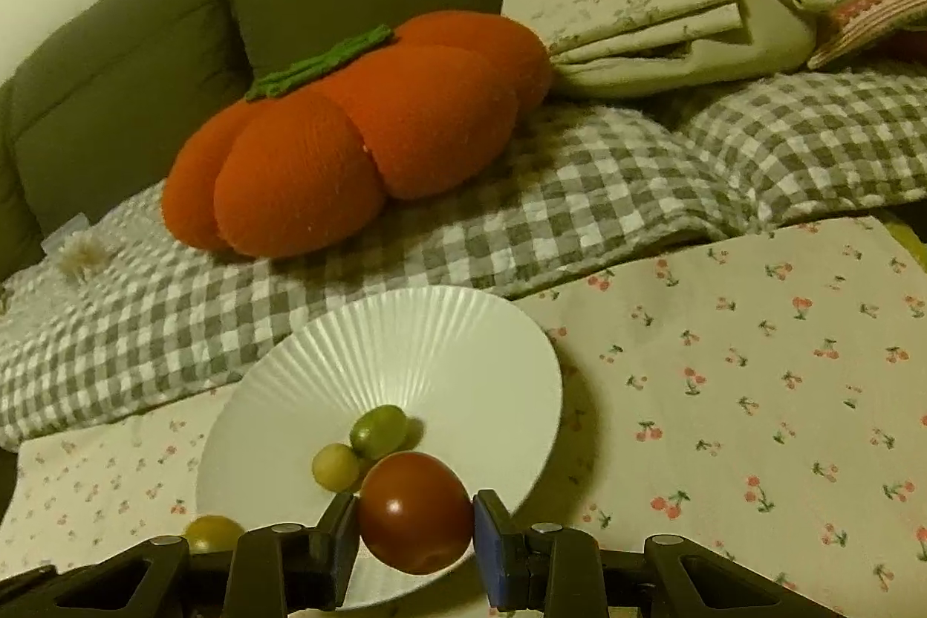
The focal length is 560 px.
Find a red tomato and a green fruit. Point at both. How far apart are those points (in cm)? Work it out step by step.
Red tomato: at (413, 512), depth ≈ 12.9 cm
Green fruit: at (379, 432), depth ≈ 29.8 cm
Offset across the image ≈ 1.9 cm
Depth offset = 29.8 - 12.9 = 16.9 cm
Distance = √(offset across the image² + depth offset²) = √(1.9² + 16.9²) = 17.0 cm
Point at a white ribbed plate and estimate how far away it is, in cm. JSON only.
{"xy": [458, 358], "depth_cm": 31.7}
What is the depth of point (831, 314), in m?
0.249
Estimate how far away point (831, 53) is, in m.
0.325
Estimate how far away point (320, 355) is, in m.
0.354
